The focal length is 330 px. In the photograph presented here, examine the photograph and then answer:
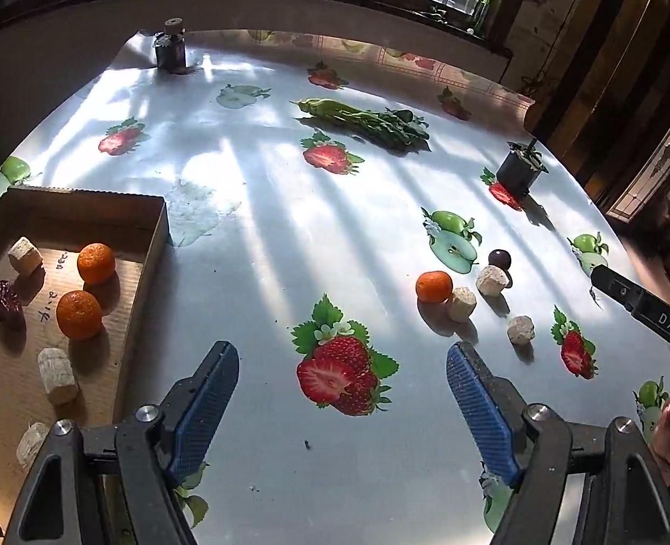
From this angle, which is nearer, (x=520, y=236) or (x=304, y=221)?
(x=304, y=221)

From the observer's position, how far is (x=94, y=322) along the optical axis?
0.587 ft

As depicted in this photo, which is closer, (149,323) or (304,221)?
(149,323)

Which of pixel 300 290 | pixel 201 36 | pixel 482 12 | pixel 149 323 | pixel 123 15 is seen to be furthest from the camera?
pixel 482 12

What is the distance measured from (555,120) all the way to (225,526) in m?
1.628

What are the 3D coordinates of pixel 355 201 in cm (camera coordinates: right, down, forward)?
(2.1, -7.4, 33.5)

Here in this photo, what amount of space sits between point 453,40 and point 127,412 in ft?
4.693

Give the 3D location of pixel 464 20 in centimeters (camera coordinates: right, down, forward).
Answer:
(53.8, -105.2, 99.7)

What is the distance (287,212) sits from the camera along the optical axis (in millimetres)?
304

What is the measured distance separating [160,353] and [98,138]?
310 millimetres

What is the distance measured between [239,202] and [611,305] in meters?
0.497

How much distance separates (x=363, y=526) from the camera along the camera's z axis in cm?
16.2

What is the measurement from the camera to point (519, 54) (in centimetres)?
102.8

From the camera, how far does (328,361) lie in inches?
9.00

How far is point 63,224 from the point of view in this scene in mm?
229

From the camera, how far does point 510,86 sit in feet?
3.805

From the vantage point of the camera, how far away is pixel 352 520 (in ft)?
0.536

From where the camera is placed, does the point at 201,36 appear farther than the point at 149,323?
Yes

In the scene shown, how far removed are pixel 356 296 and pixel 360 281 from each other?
0.017m

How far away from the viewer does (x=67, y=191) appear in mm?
212

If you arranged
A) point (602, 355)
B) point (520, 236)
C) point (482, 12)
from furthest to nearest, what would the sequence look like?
point (482, 12)
point (520, 236)
point (602, 355)

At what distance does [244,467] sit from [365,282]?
0.174 m

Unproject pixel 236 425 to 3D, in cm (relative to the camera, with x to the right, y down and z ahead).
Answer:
(-6.3, 9.8, 18.7)
